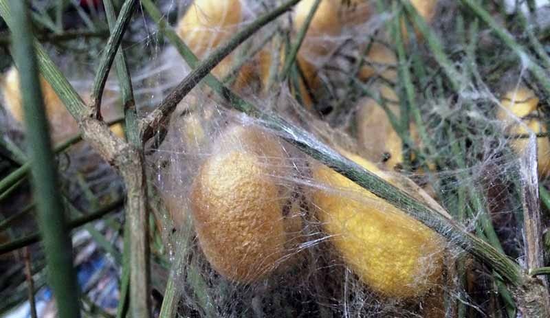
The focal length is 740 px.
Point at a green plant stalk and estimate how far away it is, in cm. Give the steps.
Position in the image: (410, 88)
Endpoints: (394, 18), (430, 153)
Apparent size = √((430 - 394)² + (153 - 18)²) = 140 px
Physical size ≈ 4.5 cm
Depth = focal length · physical size / apparent size = 740 · 4.5 / 140 = 23.8 cm
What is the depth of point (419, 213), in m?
0.177
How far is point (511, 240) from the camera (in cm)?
20.6
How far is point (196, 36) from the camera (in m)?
0.258
